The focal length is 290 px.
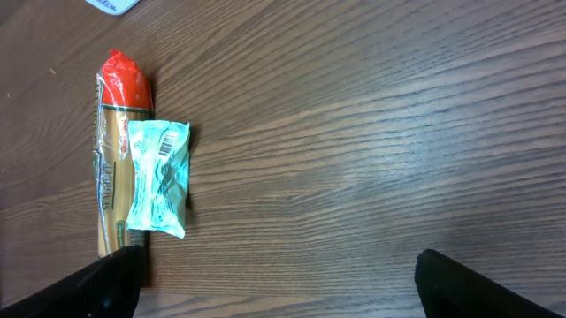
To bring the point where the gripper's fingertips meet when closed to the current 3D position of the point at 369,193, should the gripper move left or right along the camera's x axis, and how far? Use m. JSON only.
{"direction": "right", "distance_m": 0.072}

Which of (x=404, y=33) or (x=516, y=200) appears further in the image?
(x=404, y=33)

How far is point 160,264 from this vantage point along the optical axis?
1.131 feet

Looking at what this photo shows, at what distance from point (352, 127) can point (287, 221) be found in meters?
0.103

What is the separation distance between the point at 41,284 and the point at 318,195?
52.6 centimetres

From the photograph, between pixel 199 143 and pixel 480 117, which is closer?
pixel 480 117

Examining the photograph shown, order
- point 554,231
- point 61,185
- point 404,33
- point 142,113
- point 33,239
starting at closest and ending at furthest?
point 554,231, point 404,33, point 142,113, point 61,185, point 33,239

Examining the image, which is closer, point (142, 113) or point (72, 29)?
point (142, 113)

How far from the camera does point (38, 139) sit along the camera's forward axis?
1.643 feet

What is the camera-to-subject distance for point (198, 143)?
32.1cm

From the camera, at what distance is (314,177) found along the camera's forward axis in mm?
255

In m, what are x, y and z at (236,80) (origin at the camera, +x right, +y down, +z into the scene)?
(-0.046, -0.080, 0.299)

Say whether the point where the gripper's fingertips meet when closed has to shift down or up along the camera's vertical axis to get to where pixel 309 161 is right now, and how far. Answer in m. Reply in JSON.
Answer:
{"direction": "up", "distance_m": 0.032}

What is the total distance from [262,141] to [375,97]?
0.112 m

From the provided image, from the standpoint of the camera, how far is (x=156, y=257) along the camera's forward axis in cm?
34.8

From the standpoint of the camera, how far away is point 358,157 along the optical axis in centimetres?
23.7

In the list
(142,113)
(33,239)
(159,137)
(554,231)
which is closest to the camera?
(554,231)

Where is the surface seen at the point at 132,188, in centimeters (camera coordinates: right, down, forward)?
(-16.5, 3.4, 31.8)

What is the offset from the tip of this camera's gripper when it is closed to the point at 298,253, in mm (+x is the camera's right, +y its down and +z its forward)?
(17, 52, 166)

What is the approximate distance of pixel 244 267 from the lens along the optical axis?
287 millimetres

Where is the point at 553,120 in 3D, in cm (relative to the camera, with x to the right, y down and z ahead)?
(17.3, -2.4, 18.0)

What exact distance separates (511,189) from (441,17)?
0.434ft

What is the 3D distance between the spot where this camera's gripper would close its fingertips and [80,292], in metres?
0.055

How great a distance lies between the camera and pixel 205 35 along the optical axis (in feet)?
1.055

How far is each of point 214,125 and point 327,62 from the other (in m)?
0.137

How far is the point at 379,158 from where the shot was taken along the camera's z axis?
22.9 cm

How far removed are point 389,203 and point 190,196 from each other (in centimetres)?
21.2
